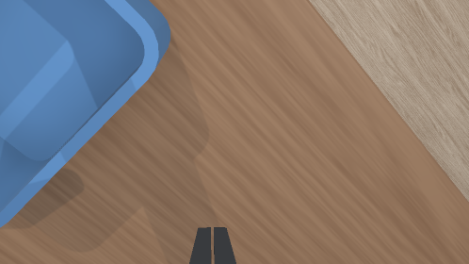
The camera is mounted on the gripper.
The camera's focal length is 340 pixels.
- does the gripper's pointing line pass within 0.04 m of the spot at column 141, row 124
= no
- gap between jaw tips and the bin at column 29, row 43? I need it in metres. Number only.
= 0.22
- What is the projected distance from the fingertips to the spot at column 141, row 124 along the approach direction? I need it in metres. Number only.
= 0.15
